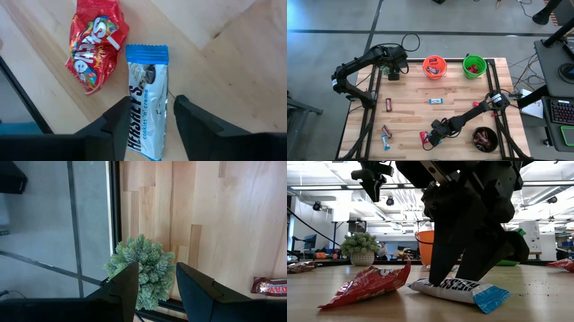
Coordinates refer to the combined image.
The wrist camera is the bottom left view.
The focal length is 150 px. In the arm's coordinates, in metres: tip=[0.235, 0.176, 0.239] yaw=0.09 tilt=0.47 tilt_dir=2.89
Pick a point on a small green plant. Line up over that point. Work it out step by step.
Small green plant: pixel (143, 259)
Where the gripper would land: (196, 231)
Offset right in the image: about -0.077 m
Offset up in the image: about -0.042 m
Image right, in the arm's axes = (cos(yaw), sin(yaw)) = (cos(0.09), sin(0.09)) = (0.996, 0.090)
Image up, in the arm's axes = (-sin(yaw), cos(yaw)) = (-0.090, 0.996)
Move = offset right * image right + offset up * image up = -0.077 * (0.996, 0.090) + (-0.042) * (-0.090, 0.996) = (-0.073, -0.049) m
New position = tip + move = (0.235, 0.176) + (-0.073, -0.049) = (0.162, 0.127) m
Length of the move = sqrt((-0.073)^2 + (-0.049)^2) = 0.088 m
Already lined up (within 0.02 m)? 0.088 >= 0.02, so no
